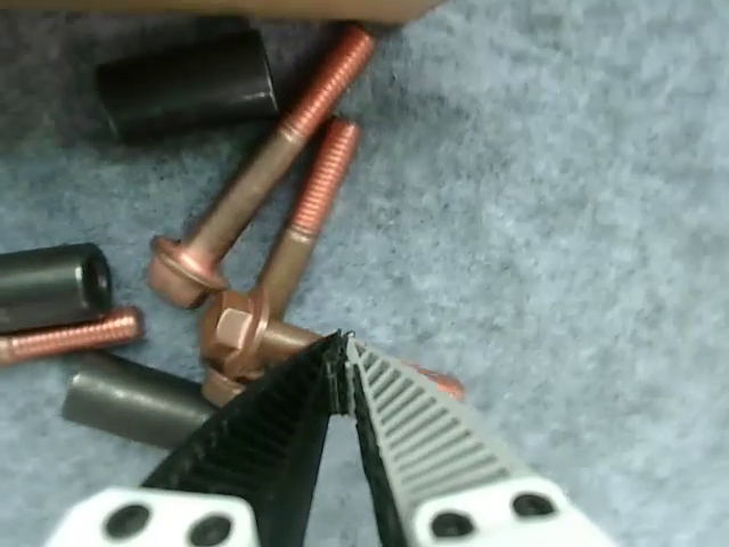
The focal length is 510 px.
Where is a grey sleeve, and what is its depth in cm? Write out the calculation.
Location: (127, 399)
Edges: (125, 438), (147, 367)
Span in the image = √((147 - 125)² + (438 - 367)²) = 74 px
Actual span ≈ 1.8 cm
Depth = focal length · actual span / span in the image = 510 · 1.8 / 74 = 12.4 cm
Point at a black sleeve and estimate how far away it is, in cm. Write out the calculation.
Location: (51, 286)
Edges: (48, 248), (58, 326)
Span in the image = √((58 - 48)² + (326 - 248)²) = 79 px
Actual span ≈ 1.8 cm
Depth = focal length · actual span / span in the image = 510 · 1.8 / 79 = 11.6 cm
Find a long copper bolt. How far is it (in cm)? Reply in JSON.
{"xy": [256, 184], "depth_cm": 12.0}
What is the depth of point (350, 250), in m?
0.135
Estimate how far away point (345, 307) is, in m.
0.140
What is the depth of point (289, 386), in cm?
10.9
